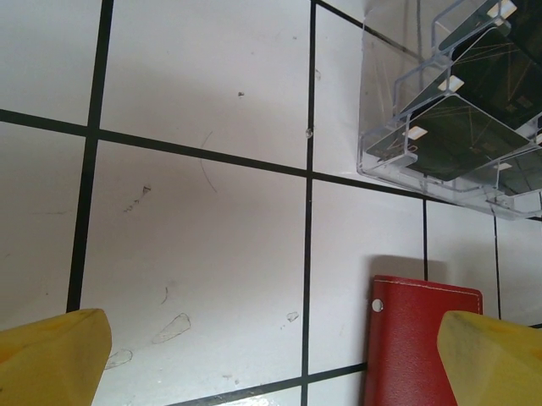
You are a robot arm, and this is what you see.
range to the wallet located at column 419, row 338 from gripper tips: 0.119 m
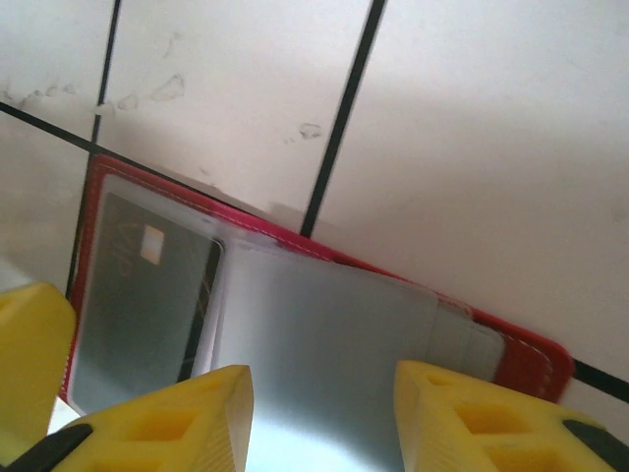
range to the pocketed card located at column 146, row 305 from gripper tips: 0.067 m
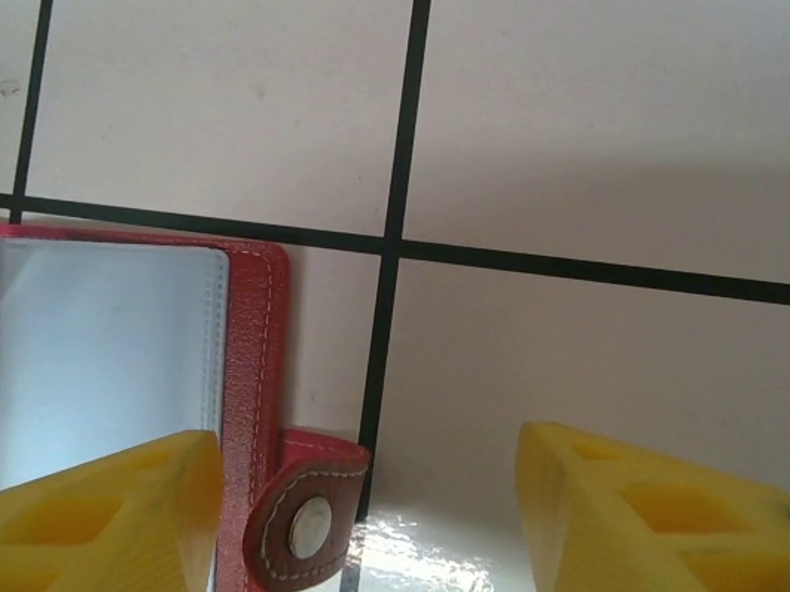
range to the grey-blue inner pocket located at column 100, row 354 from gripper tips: 0.078 m
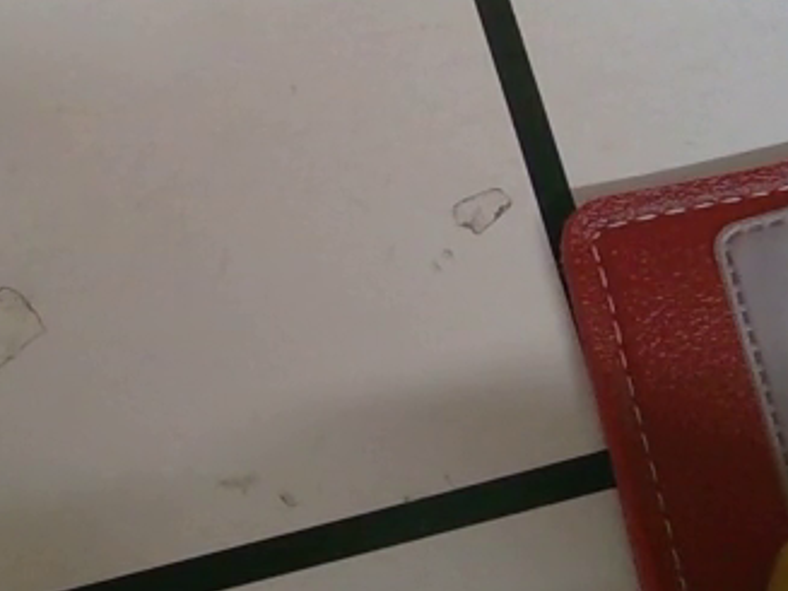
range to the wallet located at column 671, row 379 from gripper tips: 0.044 m
